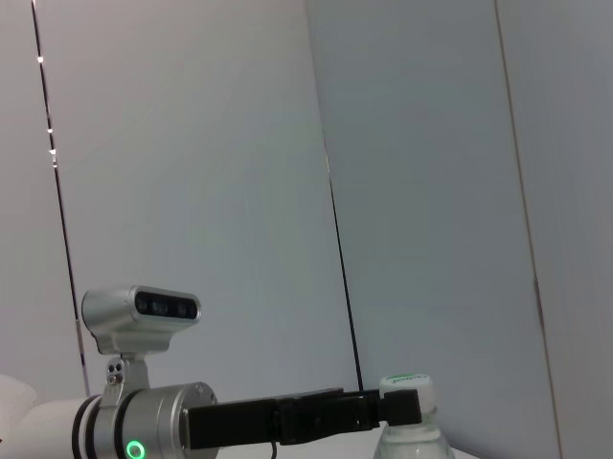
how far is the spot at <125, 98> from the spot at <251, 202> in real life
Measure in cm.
22.4

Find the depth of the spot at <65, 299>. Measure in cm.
74.9

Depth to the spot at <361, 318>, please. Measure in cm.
90.6

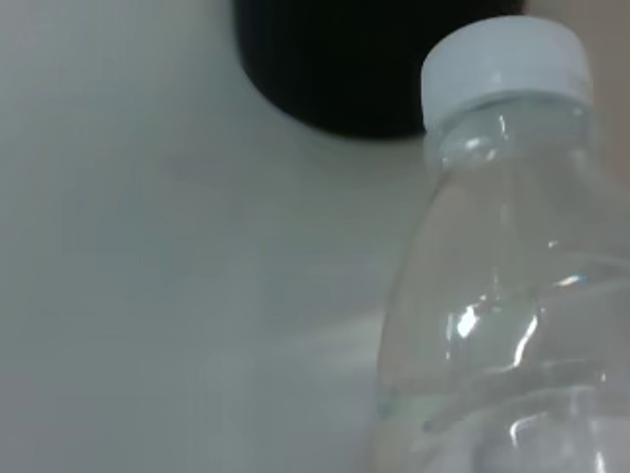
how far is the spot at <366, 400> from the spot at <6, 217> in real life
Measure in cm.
10.3

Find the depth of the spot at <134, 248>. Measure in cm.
29.3

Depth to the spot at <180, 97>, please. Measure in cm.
31.6

